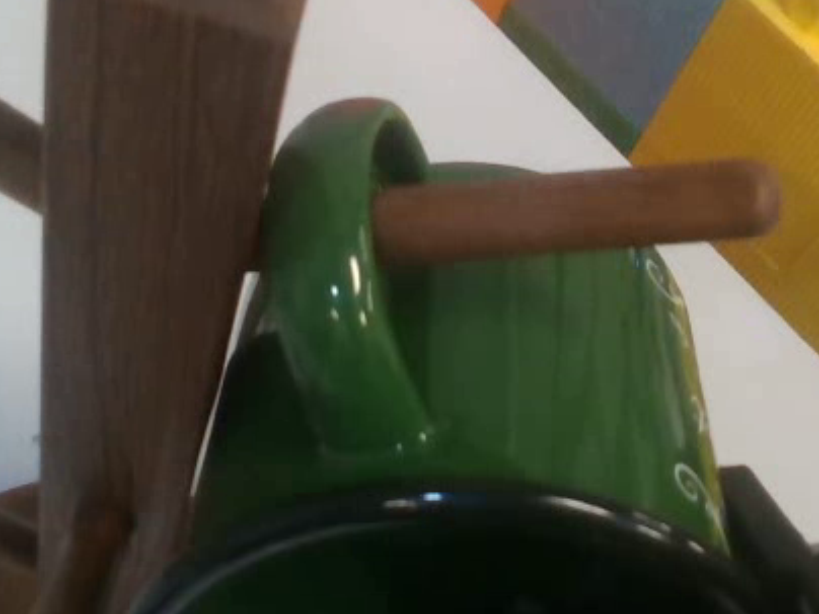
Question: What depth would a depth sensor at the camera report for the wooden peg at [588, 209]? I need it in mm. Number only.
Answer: 136

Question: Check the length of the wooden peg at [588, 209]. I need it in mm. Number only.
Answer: 46

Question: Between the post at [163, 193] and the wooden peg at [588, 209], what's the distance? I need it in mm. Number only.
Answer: 46

